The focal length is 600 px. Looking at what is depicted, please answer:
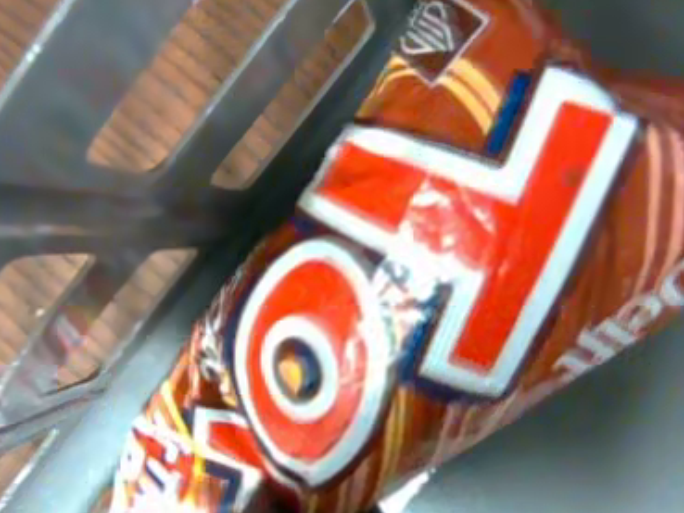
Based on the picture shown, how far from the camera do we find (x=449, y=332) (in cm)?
7.9

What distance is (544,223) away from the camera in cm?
8.0

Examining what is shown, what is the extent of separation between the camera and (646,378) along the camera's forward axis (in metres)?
0.13

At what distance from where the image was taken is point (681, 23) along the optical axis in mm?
118

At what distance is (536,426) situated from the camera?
130mm

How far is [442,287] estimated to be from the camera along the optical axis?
7.9 centimetres

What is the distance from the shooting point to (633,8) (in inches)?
4.65
